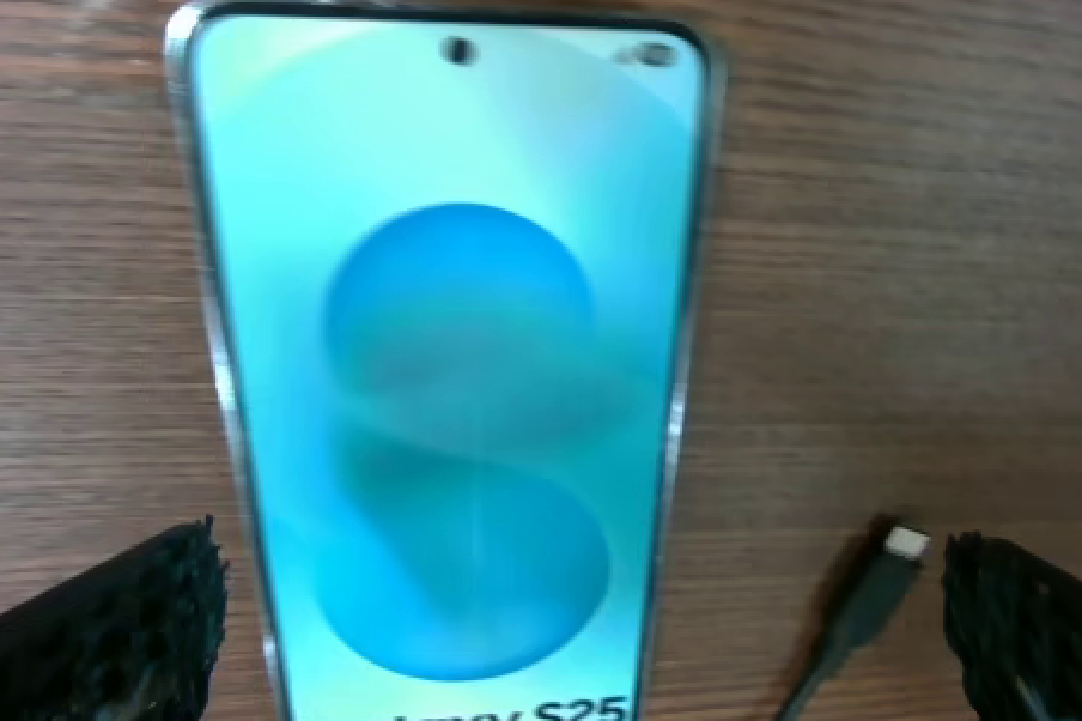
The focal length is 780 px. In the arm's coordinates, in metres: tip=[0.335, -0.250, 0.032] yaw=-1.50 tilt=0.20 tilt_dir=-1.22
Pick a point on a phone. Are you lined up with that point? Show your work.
Phone: pixel (446, 154)
Spot straight below the gripper: (552, 424)
Error right in the image ≈ -0.014 m
Error up in the image ≈ 0.045 m
Image right, in the arm's axes = (cos(yaw), sin(yaw)) = (cos(-1.50), sin(-1.50)) = (0.071, -0.997)
Image up, in the arm's axes = (-sin(yaw), cos(yaw)) = (0.997, 0.071)
Move = error right · image right + error up · image up = -0.014 · (0.071, -0.997) + 0.045 · (0.997, 0.071) = (0.044, 0.017) m
Goal = tip + move = (0.335, -0.250) + (0.044, 0.017) = (0.379, -0.233) m
Length of the move = √(0.044² + 0.017²) = 0.047 m
Lined up (within 0.02 m)? 0.047 ≥ 0.02, so no
